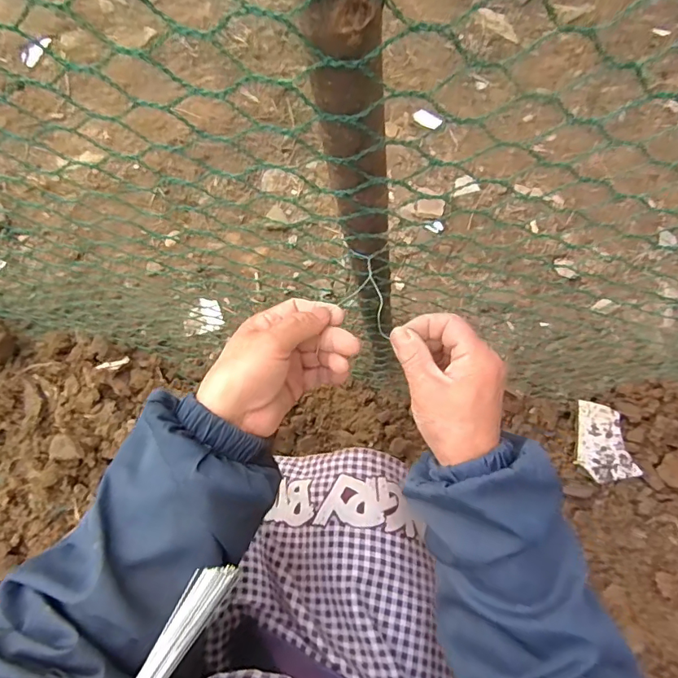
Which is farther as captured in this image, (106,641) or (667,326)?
(667,326)

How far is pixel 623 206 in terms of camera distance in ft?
2.94

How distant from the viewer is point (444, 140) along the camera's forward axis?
0.93m

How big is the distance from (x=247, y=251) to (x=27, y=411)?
1.326 feet

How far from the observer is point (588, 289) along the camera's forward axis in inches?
33.07

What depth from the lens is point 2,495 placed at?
2.066 feet

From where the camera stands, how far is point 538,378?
0.76 m

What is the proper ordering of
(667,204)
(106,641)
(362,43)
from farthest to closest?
(667,204) > (106,641) > (362,43)

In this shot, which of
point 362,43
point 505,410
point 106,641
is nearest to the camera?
point 362,43

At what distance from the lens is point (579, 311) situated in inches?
32.47

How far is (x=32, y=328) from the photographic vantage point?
0.74 m

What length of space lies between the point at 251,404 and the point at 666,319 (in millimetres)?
783

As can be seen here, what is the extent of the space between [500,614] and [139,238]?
750 mm

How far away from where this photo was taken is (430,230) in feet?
2.77

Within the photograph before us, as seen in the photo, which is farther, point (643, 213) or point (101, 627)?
point (643, 213)

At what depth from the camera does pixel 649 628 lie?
65.5cm

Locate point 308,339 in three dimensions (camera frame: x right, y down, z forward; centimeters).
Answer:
(-2.3, 0.0, 35.9)

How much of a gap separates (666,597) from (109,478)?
0.73 meters

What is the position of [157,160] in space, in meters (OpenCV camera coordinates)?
(-0.327, -0.320, 0.865)

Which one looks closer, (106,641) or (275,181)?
(106,641)

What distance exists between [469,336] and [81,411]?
55.1cm

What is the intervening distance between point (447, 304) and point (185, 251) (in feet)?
1.46

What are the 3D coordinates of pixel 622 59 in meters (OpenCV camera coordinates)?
(0.586, -0.582, 1.034)
